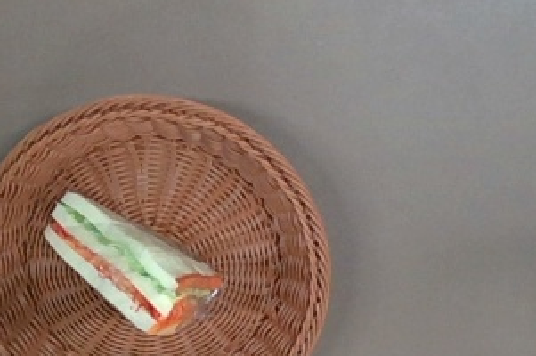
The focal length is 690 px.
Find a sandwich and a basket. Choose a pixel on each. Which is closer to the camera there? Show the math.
Sandwich: at (130, 262), depth: about 50.6 cm
Basket: at (253, 171), depth: about 56.2 cm
Compare the depths: 50.6 < 56.2
Answer: sandwich
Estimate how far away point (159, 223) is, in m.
0.588
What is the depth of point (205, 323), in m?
0.612
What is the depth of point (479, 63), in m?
0.572
